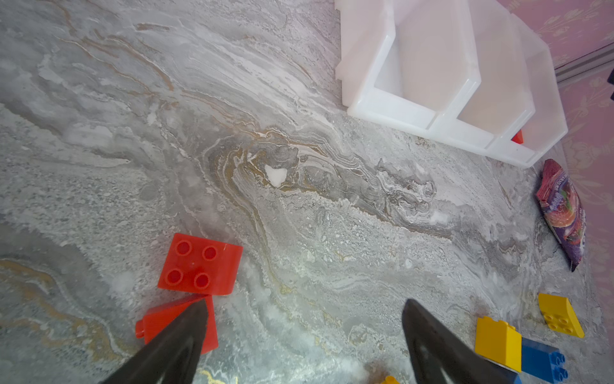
[request] Which side should the yellow lego near [497, 338] be moved toward, right or left in this photo, to come in line with the gripper?
[reply] left
[request] Is the small red square plastic brick near [201, 266] to the right of the yellow lego near [497, 338] or to the left of it, in the image?
[reply] left
[request] Should the gripper move down or up in the image to stay away from the yellow lego near [497, 338]?
[reply] up
